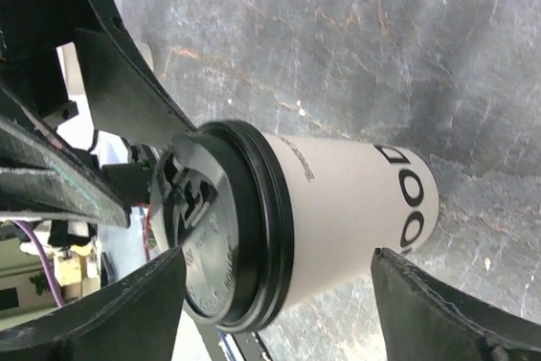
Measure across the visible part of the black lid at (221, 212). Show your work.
Physical span ~ 8.1 cm
Edges: (217, 122), (227, 331)
Span in pixels = sqrt((227 - 217)**2 + (331 - 122)**2) = 209 px
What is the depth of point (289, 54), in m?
0.302
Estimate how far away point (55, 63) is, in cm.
23.0
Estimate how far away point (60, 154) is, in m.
0.168
